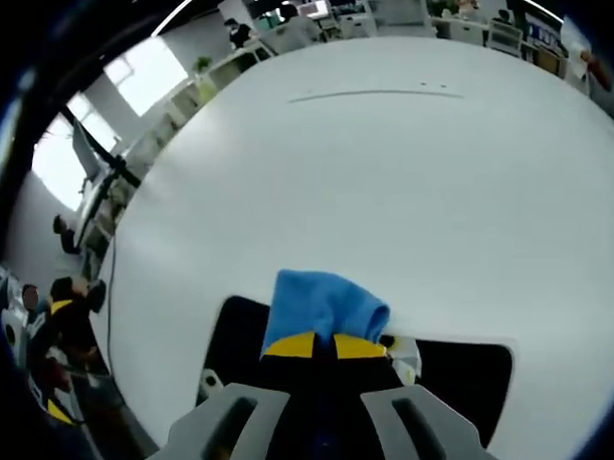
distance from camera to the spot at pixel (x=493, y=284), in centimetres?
10.3 cm
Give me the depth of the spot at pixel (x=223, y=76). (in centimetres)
281.2 cm
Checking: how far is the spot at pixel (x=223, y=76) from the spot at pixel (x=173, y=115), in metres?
1.488 m
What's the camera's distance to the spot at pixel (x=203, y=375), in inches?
5.4 in
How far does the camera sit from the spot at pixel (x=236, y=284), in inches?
7.0 in
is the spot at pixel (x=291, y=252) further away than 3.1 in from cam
yes
